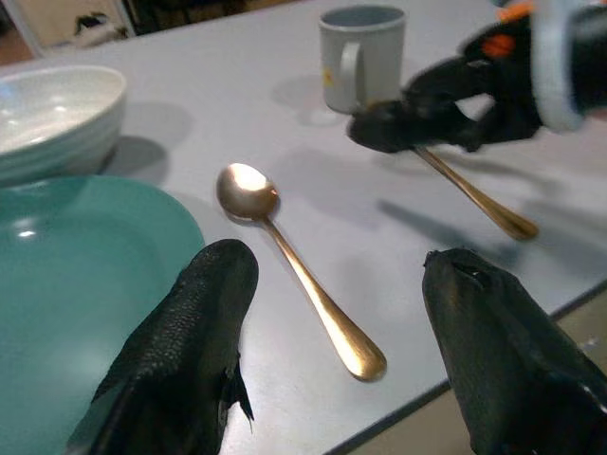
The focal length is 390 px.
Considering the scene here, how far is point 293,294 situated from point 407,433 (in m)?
0.094

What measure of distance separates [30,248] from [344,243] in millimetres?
210

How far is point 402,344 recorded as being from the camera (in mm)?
201

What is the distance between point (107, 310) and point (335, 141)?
0.740 feet

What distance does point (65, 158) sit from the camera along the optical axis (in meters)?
0.280

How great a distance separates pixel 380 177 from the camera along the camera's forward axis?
30.4 cm

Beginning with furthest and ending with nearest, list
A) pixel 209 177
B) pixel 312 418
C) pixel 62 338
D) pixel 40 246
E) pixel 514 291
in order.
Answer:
pixel 209 177 > pixel 40 246 > pixel 62 338 > pixel 312 418 > pixel 514 291

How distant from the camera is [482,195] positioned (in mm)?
276

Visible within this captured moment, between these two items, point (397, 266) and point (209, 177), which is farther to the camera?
point (209, 177)

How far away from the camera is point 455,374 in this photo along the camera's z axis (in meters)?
0.083

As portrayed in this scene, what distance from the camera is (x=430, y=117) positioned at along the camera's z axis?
0.208m

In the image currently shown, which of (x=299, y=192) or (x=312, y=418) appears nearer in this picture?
(x=312, y=418)

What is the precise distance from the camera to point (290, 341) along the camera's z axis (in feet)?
0.681

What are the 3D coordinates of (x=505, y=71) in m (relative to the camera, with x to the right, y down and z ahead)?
(0.094, -0.075, 0.181)

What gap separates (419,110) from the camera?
8.25 inches

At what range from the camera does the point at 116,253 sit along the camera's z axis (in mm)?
246

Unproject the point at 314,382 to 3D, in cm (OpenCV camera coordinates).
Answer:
(0.4, 7.5, 19.0)

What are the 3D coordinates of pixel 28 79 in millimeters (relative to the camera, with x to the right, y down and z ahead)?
(-255, -138, 352)

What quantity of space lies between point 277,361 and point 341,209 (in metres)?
0.122

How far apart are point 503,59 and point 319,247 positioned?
14.6cm

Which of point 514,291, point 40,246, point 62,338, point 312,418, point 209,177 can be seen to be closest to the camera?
point 514,291

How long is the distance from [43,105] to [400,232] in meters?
0.343

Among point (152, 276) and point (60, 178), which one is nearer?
point (152, 276)
